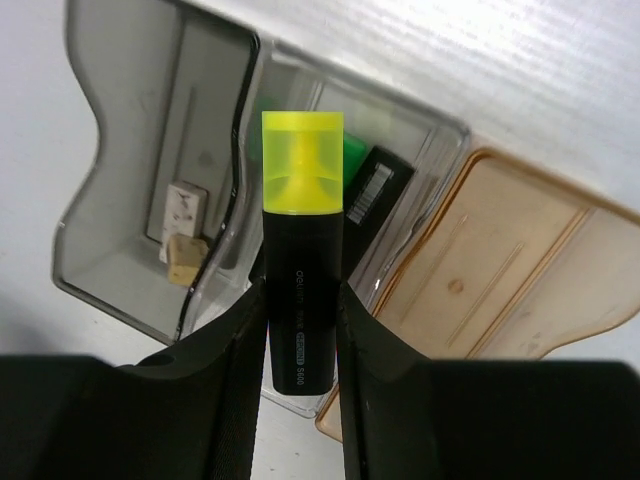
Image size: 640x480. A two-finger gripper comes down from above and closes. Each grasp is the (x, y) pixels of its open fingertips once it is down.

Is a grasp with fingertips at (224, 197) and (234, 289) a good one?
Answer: No

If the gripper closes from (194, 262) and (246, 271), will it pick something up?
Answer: Yes

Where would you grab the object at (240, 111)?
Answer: [[212, 209], [264, 219]]

